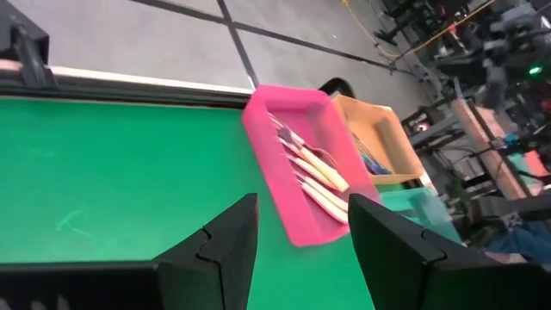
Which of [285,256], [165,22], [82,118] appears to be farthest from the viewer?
[165,22]

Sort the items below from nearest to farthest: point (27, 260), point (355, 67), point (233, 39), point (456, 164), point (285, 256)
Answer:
point (27, 260), point (285, 256), point (233, 39), point (456, 164), point (355, 67)

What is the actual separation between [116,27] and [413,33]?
4.416 meters

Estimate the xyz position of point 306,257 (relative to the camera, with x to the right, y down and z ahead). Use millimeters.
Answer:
(42, 151, 419)

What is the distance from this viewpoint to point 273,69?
7.051 ft

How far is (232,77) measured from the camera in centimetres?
182.0

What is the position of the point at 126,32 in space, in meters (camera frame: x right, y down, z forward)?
(-0.813, -0.673, 1.484)

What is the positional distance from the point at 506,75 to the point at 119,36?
5.381 feet

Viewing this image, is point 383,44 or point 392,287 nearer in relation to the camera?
point 392,287

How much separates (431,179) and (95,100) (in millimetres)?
2760

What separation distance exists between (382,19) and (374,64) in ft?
5.850

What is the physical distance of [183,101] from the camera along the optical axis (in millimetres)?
405

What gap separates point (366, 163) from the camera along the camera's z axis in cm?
63.6

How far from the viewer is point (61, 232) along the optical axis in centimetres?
25.7

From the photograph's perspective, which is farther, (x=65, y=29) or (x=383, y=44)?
(x=383, y=44)

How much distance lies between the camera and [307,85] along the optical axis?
2349 millimetres

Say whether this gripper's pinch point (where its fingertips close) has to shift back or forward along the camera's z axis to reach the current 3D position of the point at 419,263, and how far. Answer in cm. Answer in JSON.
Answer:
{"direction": "back", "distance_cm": 4.8}

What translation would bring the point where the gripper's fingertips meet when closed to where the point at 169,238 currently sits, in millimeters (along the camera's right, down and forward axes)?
(-133, 72, 204)

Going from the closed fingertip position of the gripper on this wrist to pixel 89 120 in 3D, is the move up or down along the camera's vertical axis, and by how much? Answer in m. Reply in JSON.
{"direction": "up", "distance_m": 0.061}

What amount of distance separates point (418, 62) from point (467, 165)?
2.416m

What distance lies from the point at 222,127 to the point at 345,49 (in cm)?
317.0

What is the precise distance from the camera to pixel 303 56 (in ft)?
8.363

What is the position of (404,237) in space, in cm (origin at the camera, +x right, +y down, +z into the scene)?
(3.2, 2.0, 7.0)

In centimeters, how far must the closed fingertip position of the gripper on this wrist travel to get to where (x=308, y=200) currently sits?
37.5

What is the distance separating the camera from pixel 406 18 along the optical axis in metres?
4.391

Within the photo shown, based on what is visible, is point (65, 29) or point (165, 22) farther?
point (165, 22)

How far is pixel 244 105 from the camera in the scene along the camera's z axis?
480mm
